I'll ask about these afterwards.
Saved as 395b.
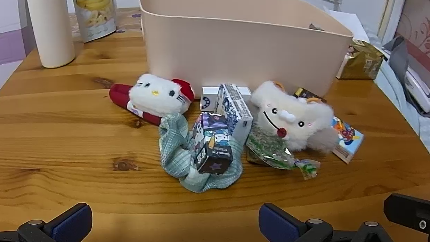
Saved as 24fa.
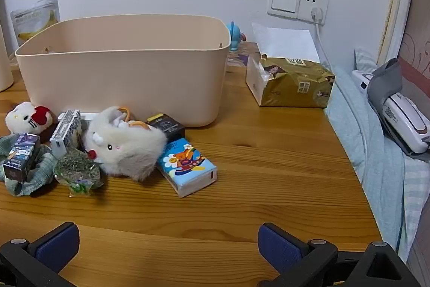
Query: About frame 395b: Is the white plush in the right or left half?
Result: right
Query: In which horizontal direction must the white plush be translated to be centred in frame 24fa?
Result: right
